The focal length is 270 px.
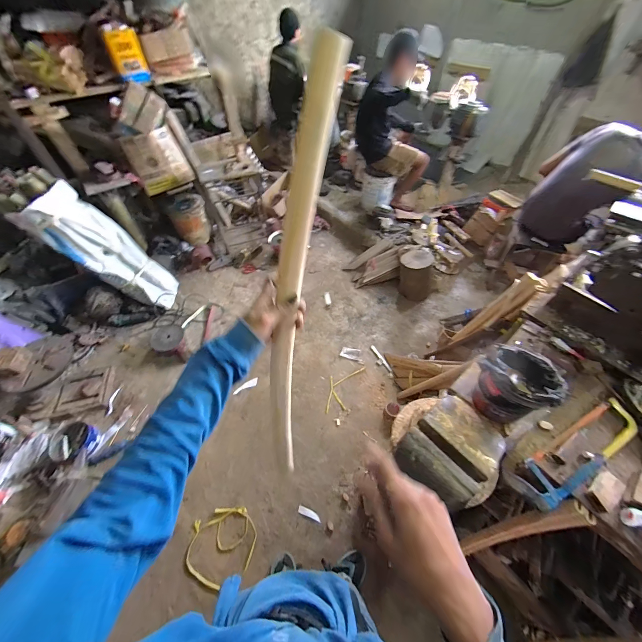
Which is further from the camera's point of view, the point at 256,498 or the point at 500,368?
the point at 256,498

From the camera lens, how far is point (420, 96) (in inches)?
74.64

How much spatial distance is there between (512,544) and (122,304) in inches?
98.88

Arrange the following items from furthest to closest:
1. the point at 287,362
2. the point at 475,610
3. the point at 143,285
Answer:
the point at 143,285, the point at 287,362, the point at 475,610

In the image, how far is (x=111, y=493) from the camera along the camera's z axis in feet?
0.956

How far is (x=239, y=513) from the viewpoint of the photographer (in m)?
1.276

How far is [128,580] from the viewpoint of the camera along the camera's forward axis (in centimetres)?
27.7

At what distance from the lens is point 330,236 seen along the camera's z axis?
256.0 cm

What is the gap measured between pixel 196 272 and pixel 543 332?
2259 mm

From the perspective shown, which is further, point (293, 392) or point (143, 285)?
point (143, 285)

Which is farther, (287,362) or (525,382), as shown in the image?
(525,382)

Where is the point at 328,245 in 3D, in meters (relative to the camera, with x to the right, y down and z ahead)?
(0.072, -0.699, 2.526)

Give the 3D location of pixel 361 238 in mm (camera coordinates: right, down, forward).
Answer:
(377, -770, 2550)

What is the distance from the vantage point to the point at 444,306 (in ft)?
6.680

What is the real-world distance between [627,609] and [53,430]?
2.534 m

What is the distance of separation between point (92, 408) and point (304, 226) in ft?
6.042

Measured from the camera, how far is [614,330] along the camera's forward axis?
88.5cm

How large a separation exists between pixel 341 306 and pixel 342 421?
0.833 meters

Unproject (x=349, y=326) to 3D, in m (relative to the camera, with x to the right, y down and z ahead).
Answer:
(0.200, 0.037, 1.944)

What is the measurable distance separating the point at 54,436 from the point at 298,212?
191.4cm

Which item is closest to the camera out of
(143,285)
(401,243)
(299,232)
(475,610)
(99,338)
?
(475,610)

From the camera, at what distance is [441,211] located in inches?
98.08

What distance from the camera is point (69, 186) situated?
1.781 metres
